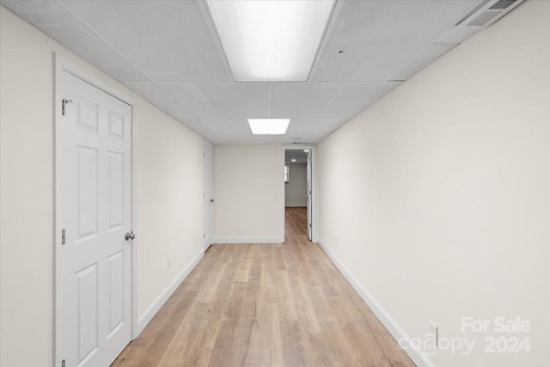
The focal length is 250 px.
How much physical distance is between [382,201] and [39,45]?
9.25 feet

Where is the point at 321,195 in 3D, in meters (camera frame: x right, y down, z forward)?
(0.98, 0.25, 5.27)

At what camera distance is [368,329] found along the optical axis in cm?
241

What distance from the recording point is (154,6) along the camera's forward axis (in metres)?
1.18

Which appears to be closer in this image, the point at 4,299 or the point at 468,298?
the point at 4,299

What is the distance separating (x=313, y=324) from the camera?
8.21 feet

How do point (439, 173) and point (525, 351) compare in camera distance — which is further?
point (439, 173)

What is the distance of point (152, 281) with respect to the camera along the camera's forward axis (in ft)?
8.77

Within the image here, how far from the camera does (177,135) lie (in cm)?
340

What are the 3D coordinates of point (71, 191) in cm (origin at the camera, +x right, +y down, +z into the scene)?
(-129, 5, 159)

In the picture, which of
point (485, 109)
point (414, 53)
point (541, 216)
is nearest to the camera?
point (541, 216)

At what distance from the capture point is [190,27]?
1347mm

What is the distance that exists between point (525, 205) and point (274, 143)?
15.5 ft

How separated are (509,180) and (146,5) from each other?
76.0 inches

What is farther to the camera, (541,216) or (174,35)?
(174,35)

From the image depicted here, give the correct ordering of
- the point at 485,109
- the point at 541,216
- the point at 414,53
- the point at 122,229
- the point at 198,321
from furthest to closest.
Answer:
1. the point at 198,321
2. the point at 122,229
3. the point at 414,53
4. the point at 485,109
5. the point at 541,216

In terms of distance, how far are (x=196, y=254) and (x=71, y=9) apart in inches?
146

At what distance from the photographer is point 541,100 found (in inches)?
42.6

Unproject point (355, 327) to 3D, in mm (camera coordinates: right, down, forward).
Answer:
(788, 1407, 2455)

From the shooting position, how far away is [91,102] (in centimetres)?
176

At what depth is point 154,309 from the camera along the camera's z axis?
2.66 m

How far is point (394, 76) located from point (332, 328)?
2.34 metres

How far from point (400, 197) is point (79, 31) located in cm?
253
